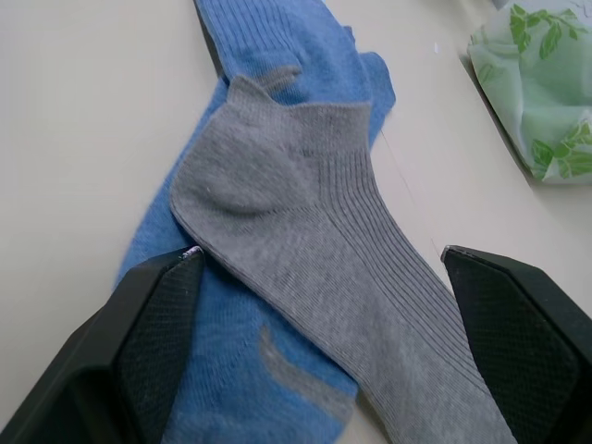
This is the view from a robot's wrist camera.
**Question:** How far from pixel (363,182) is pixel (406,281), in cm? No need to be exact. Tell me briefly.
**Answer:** Taking depth into account, pixel (406,281) and pixel (363,182) are 5 cm apart.

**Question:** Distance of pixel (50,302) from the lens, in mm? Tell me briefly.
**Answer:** The distance from the camera to pixel (50,302) is 83 mm.

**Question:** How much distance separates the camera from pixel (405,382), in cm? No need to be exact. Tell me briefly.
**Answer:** Pixel (405,382) appears at a camera distance of 13 cm.

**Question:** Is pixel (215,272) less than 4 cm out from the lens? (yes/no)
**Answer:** no

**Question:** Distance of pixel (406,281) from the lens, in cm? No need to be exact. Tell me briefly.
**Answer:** The estimated depth of pixel (406,281) from the camera is 15 cm.

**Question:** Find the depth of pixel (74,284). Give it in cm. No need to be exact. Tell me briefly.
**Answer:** From the viewpoint of this photo, pixel (74,284) is 9 cm away.

